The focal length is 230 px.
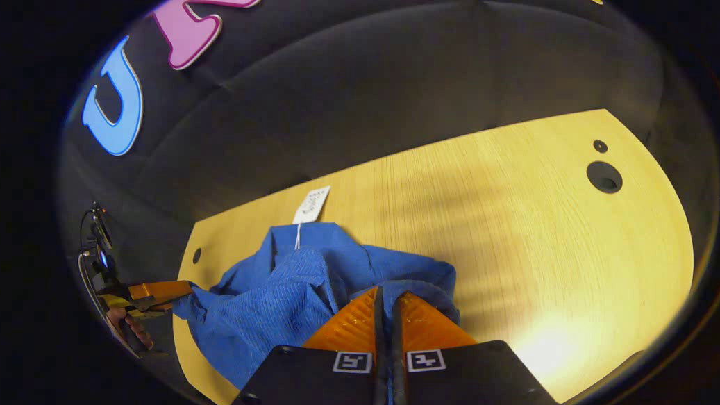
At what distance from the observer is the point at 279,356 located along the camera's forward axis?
0.06 meters

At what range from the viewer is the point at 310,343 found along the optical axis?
0.257 feet

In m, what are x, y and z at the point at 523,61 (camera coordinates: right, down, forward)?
(0.218, -0.223, 0.180)

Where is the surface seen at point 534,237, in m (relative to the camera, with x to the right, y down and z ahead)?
(0.184, 0.044, 0.179)

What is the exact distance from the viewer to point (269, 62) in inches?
8.54

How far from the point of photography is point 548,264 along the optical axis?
15.4cm

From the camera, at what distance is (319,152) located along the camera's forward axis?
37.2cm

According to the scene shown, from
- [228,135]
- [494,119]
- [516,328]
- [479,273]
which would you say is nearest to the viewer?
[516,328]

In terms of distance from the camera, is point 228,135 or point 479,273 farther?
point 228,135

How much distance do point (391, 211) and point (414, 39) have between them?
25.6cm

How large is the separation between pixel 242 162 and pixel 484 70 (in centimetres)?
44.4

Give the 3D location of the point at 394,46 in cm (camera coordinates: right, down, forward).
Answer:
(3.6, -21.1, 20.1)

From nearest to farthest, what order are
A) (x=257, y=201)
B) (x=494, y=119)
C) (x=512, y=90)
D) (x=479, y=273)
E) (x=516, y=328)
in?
(x=516, y=328)
(x=479, y=273)
(x=512, y=90)
(x=494, y=119)
(x=257, y=201)

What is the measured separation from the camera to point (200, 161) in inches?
14.68

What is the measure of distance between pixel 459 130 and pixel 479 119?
0.129 feet

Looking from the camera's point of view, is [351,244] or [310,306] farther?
[351,244]

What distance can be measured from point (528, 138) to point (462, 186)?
5.97 inches

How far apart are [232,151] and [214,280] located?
0.31 meters

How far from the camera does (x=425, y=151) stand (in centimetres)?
33.6

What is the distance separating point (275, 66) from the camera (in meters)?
0.22

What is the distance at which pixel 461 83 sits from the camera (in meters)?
0.24

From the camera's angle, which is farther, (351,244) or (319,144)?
(319,144)

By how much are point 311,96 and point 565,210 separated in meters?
0.36
